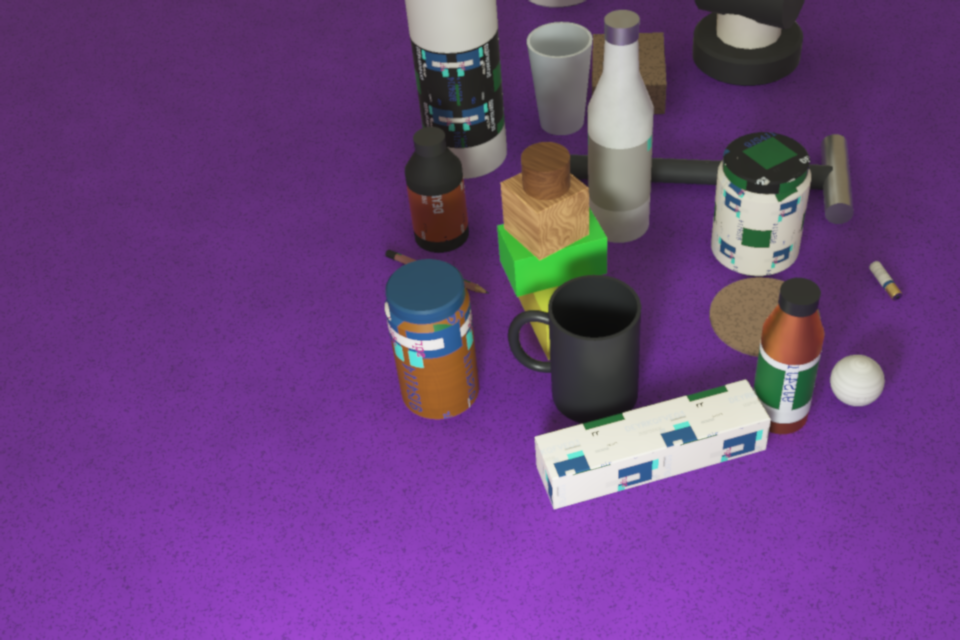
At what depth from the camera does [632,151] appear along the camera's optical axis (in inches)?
41.23

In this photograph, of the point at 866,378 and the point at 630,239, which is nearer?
the point at 866,378

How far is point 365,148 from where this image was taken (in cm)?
126.5

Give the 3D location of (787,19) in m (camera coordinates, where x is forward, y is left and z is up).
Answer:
(1.243, -0.335, 0.327)

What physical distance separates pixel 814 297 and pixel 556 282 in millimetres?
241

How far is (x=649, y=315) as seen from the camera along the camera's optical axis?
41.47 inches

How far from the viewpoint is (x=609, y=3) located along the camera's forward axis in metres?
1.44

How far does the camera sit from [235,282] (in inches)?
44.39

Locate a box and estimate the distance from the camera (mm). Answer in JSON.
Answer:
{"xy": [651, 443], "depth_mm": 899}

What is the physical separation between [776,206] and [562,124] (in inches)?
12.22

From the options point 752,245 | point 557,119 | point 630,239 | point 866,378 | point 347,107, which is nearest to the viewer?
point 866,378

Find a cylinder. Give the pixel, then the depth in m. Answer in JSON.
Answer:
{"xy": [545, 170], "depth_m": 0.929}

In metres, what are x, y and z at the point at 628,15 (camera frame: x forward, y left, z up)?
(0.985, -0.128, 0.263)

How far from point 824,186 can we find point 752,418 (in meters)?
0.34

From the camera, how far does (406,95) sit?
52.38 inches

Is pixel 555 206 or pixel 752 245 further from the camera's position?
pixel 752 245

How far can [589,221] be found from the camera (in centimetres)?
100.7

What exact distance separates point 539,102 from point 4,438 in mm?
635

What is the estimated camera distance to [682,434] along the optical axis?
0.90 m
